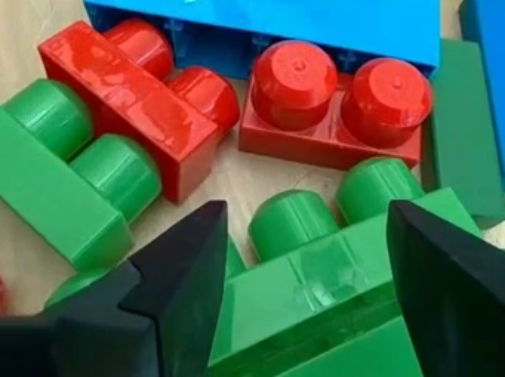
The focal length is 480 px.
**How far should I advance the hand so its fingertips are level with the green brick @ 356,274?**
0.6 in ahead.

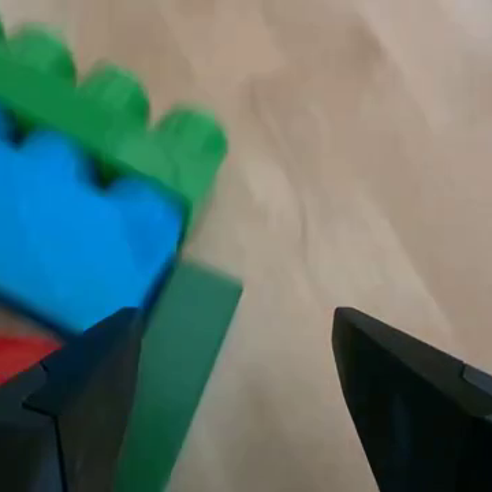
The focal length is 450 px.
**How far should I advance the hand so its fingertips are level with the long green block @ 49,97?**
2.0 in ahead.

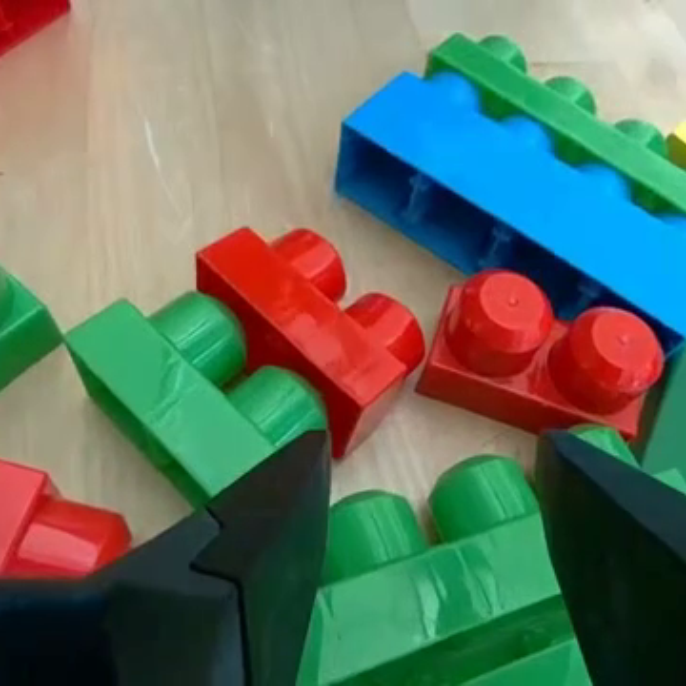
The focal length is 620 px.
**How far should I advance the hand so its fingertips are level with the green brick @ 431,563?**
0.7 in ahead.

